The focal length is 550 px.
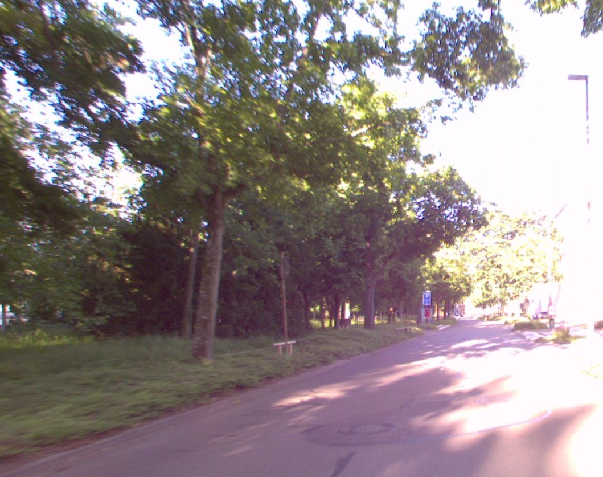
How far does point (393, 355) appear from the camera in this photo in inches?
810

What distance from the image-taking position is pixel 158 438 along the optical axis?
8124 mm

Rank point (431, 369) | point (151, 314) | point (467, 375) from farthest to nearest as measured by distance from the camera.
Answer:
point (151, 314) → point (431, 369) → point (467, 375)

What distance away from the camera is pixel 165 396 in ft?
31.9

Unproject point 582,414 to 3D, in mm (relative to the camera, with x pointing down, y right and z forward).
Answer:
(2498, 4034, 7126)

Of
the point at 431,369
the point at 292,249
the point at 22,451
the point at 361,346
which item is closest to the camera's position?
the point at 22,451

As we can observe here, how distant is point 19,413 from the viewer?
28.3 ft

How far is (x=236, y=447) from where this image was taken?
703cm

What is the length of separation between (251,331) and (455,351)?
38.6ft

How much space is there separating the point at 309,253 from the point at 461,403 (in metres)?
25.0

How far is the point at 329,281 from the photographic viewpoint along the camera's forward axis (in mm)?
36447

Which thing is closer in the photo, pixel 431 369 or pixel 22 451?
pixel 22 451

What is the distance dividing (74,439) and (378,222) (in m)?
25.6

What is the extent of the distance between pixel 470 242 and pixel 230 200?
180 feet

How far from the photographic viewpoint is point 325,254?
34784 mm

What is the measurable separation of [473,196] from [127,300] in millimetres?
16375

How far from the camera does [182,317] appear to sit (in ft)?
95.0

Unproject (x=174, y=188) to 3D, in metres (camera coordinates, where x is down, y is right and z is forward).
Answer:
(-1.04, -2.56, 14.13)

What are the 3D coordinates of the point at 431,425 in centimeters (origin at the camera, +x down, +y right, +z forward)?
(246, 170, 711)

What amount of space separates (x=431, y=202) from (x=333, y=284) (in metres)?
13.3

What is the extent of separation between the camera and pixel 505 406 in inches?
313

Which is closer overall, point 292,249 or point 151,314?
point 151,314
